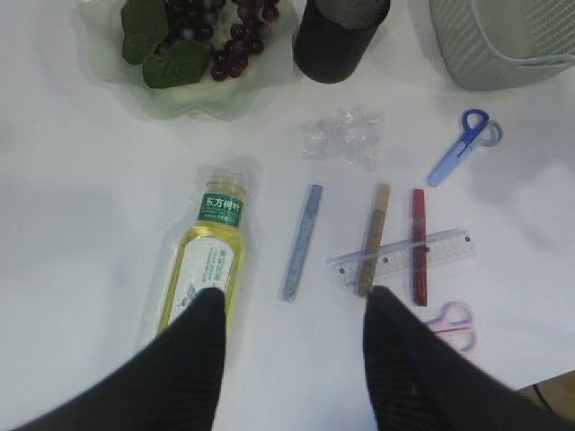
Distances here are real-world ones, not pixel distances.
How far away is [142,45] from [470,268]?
0.42 metres

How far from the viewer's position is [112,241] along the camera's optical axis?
0.45 meters

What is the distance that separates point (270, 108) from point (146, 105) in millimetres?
137

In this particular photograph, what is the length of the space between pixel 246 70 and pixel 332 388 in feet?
1.16

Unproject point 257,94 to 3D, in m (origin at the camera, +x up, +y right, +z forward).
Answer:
(0.123, -0.035, 0.513)

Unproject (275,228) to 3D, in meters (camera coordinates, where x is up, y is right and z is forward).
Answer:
(-0.030, -0.013, 0.477)

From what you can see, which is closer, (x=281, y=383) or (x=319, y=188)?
(x=281, y=383)

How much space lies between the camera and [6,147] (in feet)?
1.49

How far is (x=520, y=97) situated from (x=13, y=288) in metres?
0.61

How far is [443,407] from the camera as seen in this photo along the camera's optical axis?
67 mm

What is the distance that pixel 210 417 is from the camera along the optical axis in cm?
10.3

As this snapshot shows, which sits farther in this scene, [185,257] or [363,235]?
[363,235]

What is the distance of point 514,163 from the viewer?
0.54 m

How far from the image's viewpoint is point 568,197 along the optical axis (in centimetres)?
54.3

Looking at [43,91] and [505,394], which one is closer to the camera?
[505,394]

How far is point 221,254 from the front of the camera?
0.40 meters

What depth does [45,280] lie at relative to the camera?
430 mm
